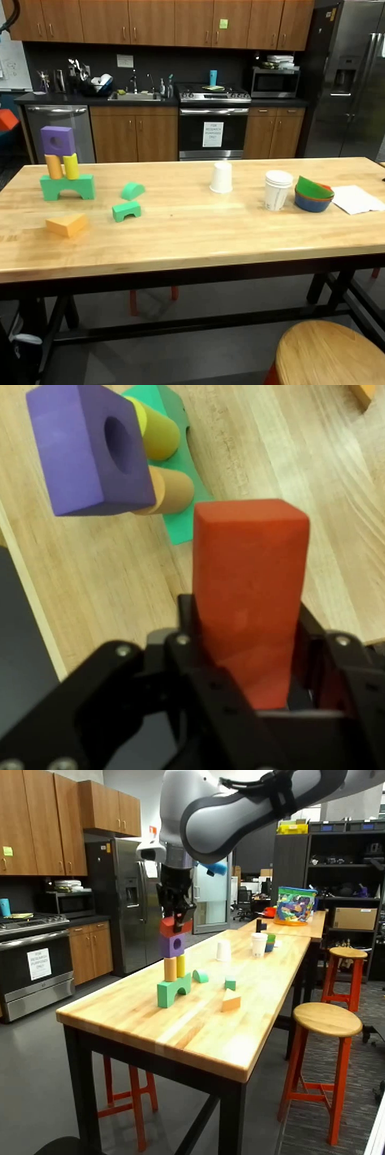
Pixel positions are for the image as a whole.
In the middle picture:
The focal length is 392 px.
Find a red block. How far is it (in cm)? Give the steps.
Location: (249, 588)
Edge pixels: (196, 603), (300, 604)
Span in the image = sqrt((300 - 196)^2 + (604 - 603)^2) = 104 px
Physical span: about 3.8 cm
Distance = focal length * physical span / span in the image = 392 * 3.8 / 104 = 14.3 cm
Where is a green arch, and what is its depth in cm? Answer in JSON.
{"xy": [183, 527], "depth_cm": 36.6}
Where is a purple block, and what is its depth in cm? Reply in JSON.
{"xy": [67, 449], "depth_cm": 22.4}
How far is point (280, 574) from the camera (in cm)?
13.9
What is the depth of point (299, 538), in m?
0.13
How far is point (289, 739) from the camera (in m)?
0.09
